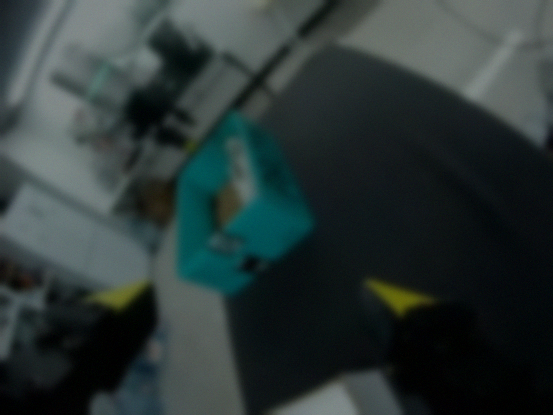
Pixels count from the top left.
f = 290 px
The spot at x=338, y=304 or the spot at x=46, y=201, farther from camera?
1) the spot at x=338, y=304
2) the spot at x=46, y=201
2)

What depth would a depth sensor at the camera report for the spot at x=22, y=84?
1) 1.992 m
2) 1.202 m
1)

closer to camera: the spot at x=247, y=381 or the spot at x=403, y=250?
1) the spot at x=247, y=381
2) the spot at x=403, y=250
2)

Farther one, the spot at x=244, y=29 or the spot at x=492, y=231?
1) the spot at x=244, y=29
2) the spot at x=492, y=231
1)

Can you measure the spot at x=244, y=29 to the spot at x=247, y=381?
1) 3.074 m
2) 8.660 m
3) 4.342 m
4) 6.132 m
1)

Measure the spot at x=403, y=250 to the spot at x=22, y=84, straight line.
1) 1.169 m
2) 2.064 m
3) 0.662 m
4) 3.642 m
4)

